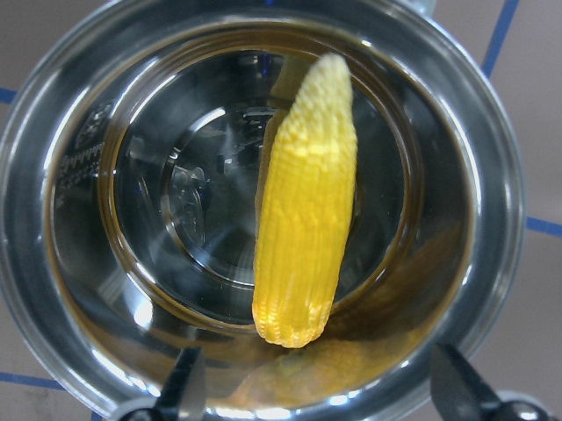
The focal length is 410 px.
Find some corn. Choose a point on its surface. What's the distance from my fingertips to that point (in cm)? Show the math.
Where the fingertips would meet: at (314, 357), depth ~ 16.0 cm
Corn: at (307, 202), depth ~ 19.7 cm
Forward = object depth - fingertip depth = 19.7 - 16.0 = 3.7 cm
Right of the fingertips ~ -0.1 cm
Down from the fingertips ~ -6.2 cm
Distance = sqrt(forward**2 + right**2 + down**2) = sqrt(3.7**2 + (-0.1)**2 + (-6.2)**2) = 7.2 cm
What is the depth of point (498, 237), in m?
0.188
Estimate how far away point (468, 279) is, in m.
0.199
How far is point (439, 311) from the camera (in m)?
0.210
